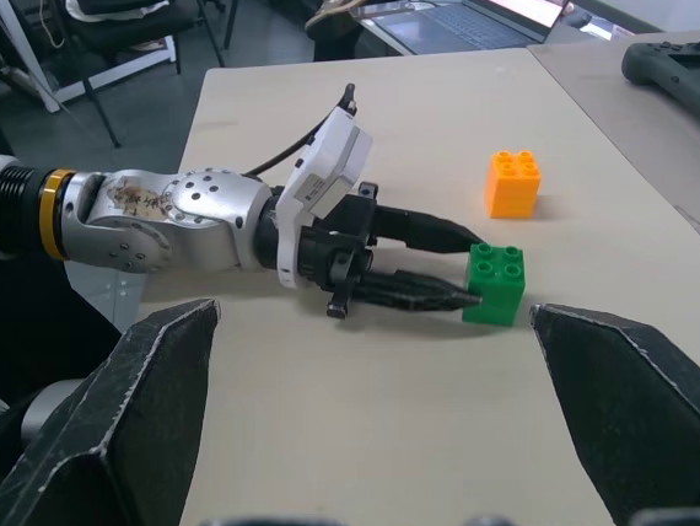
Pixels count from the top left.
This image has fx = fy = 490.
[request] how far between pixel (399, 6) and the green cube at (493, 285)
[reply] 41.1 in
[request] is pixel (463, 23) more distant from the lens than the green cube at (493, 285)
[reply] yes
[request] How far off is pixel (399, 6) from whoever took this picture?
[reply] 44.2 in
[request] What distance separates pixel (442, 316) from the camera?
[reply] 11.9 in
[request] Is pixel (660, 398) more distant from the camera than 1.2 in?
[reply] yes
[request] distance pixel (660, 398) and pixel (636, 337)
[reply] 0.4 in
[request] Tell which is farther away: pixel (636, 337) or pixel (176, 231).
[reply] pixel (176, 231)
